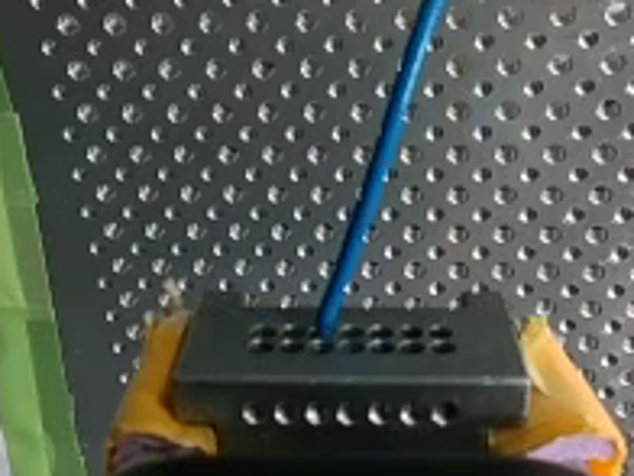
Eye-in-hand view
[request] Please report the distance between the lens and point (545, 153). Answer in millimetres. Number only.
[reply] 407
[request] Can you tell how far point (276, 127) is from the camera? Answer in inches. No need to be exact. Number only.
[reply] 16
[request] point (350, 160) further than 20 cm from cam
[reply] yep
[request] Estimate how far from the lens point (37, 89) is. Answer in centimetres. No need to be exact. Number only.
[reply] 42
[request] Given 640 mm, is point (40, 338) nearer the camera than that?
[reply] yep
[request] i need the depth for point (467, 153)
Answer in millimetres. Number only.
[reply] 412
